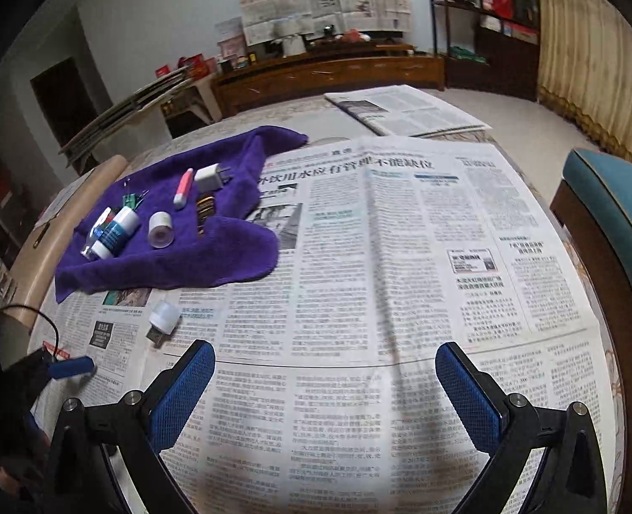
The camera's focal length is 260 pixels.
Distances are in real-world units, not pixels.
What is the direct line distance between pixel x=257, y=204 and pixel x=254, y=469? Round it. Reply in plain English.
roughly 9 inches
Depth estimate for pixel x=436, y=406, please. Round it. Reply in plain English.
About 5 inches.
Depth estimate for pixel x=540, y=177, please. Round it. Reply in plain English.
Its depth is about 33 inches.
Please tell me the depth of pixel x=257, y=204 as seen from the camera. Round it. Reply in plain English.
Looks like 10 inches.
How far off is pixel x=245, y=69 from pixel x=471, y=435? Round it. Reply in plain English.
It comes to 87 inches.
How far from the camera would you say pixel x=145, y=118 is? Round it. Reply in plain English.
It's 45 inches away.
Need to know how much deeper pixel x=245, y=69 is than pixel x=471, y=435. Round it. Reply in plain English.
Around 59 inches deeper.
